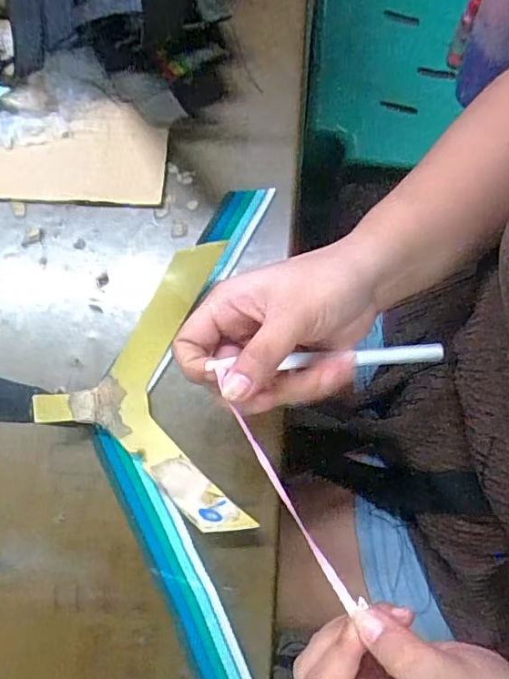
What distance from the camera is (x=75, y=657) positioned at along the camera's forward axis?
30.9 cm

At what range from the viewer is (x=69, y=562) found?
32.6 centimetres

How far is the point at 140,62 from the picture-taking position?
1.318 ft

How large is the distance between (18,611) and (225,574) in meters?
0.133

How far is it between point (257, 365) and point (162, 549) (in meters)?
0.153

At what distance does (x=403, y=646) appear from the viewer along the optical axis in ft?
0.649

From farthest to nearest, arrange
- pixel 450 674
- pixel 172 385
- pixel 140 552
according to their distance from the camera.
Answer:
pixel 172 385
pixel 140 552
pixel 450 674

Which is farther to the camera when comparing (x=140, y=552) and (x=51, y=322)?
(x=51, y=322)

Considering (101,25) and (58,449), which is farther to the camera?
(101,25)

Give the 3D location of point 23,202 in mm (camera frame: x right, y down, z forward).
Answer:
(-169, -98, 410)

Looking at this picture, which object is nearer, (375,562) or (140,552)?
(140,552)

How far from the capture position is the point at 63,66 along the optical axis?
42.9 centimetres

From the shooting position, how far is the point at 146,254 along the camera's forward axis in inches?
15.45

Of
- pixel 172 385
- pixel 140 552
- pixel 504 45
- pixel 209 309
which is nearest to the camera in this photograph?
pixel 209 309

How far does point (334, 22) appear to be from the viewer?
833 mm

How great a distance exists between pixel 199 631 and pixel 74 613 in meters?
0.081

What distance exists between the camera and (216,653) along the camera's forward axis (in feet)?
0.980

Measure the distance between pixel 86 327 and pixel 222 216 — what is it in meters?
0.126

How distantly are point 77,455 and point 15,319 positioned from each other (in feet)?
0.354

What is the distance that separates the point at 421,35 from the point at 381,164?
26.4 cm

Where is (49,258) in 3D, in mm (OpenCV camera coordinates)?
(-146, -55, 395)

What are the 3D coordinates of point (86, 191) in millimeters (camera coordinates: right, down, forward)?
(-122, -106, 408)

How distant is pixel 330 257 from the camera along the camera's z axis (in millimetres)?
282
